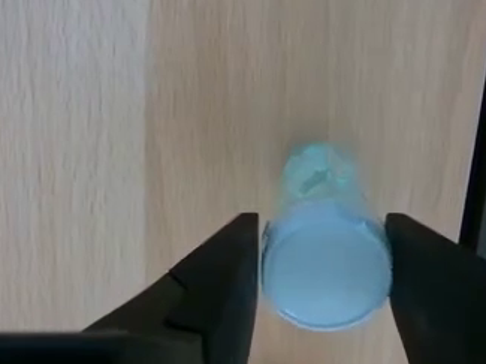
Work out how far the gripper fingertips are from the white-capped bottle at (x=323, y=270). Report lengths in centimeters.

1.5cm

